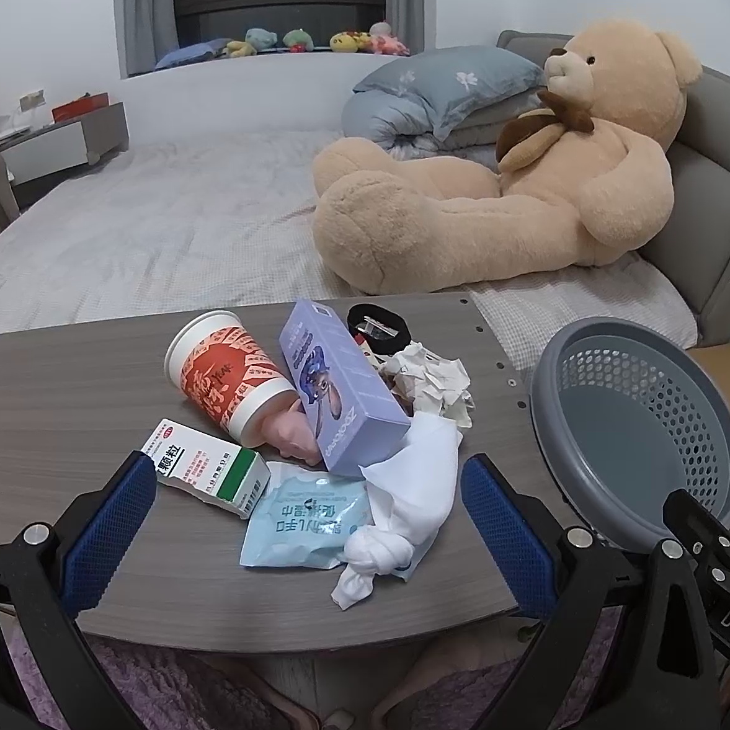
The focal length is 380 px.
**Question:** Considering the location of the red paper cup seen at (214, 360), what displacement along the camera's left/right, up/down and forward/back would the large teddy bear seen at (582, 190) need to reach it? Answer in cm. Count right and up and forward as positive. Return JSON.
**Answer:** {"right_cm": -53.5, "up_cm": -28.3, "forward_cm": -24.7}

**Question:** What depth direction, closer to the camera or farther from it, takes the large teddy bear to the lilac box seen at (355, 416)? Return JSON.
**Answer:** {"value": "closer"}

**Question:** With respect to the red paper cup, is the lilac box seen at (355, 416) on the right or the left as seen in the photo? Return JSON.
**Answer:** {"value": "right"}

**Question:** Is the red paper cup wider than what fits between fingers that open to 10 centimetres? Return JSON.
**Answer:** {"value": false}

**Question:** Which vertical direction in the frame gets the large teddy bear over to the lilac box seen at (355, 416)? Return JSON.
**Answer:** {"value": "down"}

